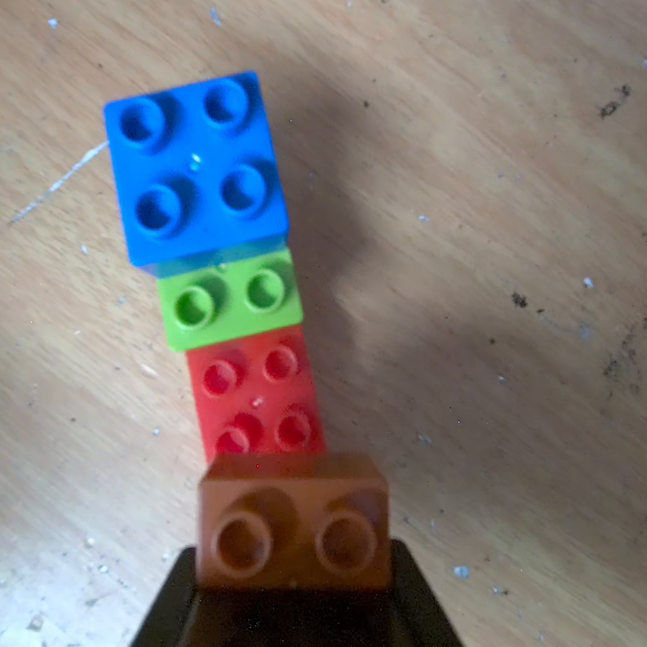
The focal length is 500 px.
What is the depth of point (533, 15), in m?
0.166
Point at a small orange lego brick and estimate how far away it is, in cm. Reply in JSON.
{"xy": [294, 516], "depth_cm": 7.9}
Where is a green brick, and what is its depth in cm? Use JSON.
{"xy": [235, 300], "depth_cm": 11.3}
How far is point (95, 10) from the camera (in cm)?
16.4
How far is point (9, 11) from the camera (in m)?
0.163
